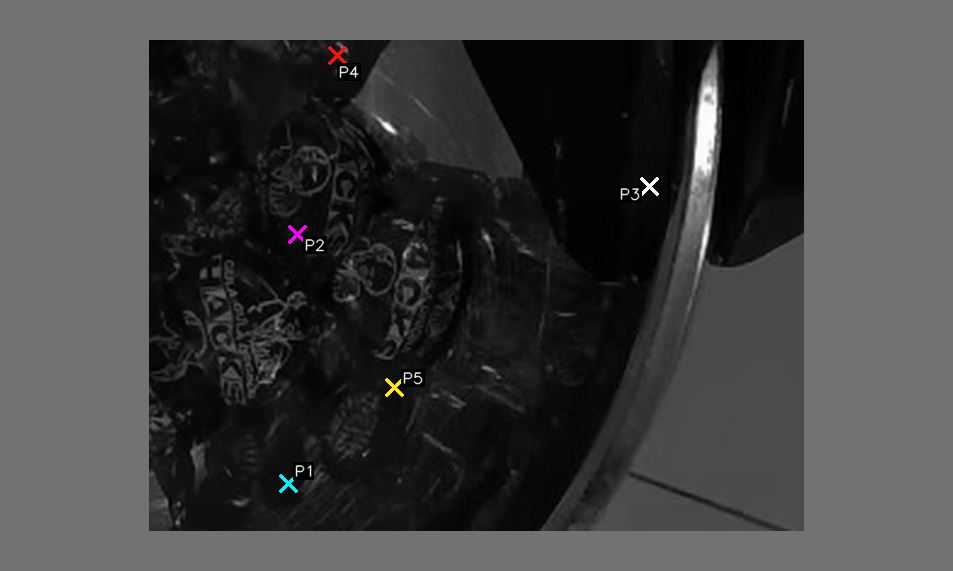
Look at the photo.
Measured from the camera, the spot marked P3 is 8.1 centimeters away.
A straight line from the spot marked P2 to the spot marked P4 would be 3.5 centimeters long.
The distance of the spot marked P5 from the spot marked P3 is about 8.3 centimeters.
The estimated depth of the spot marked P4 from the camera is 15.5 centimeters.
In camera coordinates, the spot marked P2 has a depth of 17.6 centimeters.
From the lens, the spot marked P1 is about 16.2 centimeters away.
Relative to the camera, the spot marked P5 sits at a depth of 15.5 centimeters.
